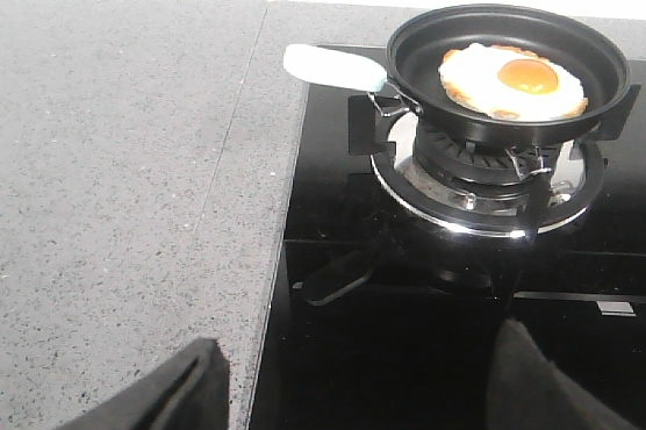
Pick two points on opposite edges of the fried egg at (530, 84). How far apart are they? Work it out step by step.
Physical span ≈ 9.8 cm
Edge pixels: (441, 76), (582, 90)
Span in the image = √((582 - 441)² + (90 - 76)²) = 142 px
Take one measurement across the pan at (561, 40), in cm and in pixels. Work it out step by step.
Physical span ≈ 22.1 cm
Edge pixels: (295, 76), (629, 76)
Span in the image = 629 - 295 = 334 px
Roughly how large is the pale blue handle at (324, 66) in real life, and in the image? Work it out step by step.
Physical span ≈ 6.3 cm
Edge pixels: (283, 58), (386, 79)
Span in the image = √((386 - 283)² + (79 - 58)²) = 105 px
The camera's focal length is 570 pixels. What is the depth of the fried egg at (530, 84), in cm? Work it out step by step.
Distance = focal length · physical span / span in the image = 570 · 9.8 / 142 = 39.3 cm
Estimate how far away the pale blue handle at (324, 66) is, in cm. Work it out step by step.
Distance = focal length · physical span / span in the image = 570 · 6.3 / 105 = 34.2 cm
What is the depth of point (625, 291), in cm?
37.0
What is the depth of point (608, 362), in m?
0.333
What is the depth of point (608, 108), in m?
0.352
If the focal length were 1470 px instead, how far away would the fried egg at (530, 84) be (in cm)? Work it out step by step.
Distance = focal length · physical span / span in the image = 1470 · 9.8 / 142 = 101.5 cm
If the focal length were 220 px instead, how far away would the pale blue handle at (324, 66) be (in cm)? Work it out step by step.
Distance = focal length · physical span / span in the image = 220 · 6.3 / 105 = 13.2 cm
